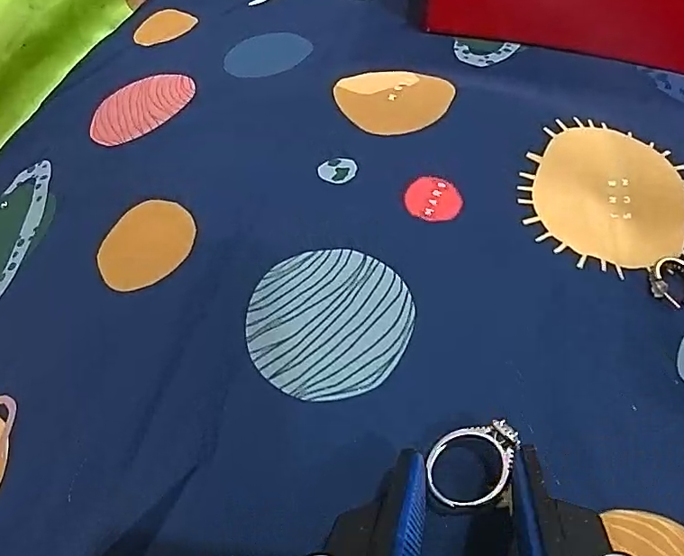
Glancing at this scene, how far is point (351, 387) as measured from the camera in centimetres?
14.4

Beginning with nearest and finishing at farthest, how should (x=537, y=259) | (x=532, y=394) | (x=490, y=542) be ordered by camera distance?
(x=490, y=542)
(x=532, y=394)
(x=537, y=259)

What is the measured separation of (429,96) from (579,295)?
0.343ft

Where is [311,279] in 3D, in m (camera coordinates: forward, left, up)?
(0.164, 0.009, 0.000)

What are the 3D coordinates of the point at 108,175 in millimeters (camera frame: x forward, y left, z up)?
(198, 91, 40)

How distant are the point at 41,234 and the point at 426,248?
0.459 ft

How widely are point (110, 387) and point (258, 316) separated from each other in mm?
48

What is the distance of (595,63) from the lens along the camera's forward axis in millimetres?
234

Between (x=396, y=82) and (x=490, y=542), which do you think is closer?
(x=490, y=542)

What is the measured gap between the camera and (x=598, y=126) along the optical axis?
0.204m

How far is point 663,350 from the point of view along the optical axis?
0.144 meters

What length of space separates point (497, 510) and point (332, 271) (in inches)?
3.26

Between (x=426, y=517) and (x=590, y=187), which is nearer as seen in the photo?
(x=426, y=517)

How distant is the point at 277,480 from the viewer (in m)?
0.130

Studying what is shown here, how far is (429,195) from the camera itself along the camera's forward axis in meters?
0.183

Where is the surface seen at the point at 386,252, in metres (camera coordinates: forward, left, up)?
(0.169, -0.013, 0.008)

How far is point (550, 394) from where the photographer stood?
5.46 inches

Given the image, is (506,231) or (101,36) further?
(101,36)

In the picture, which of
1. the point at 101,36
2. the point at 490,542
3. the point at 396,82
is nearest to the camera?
the point at 490,542

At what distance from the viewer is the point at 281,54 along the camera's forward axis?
24.1 centimetres

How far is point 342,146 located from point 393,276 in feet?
0.200

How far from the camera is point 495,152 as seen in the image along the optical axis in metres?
0.194

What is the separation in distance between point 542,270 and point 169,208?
0.125 meters
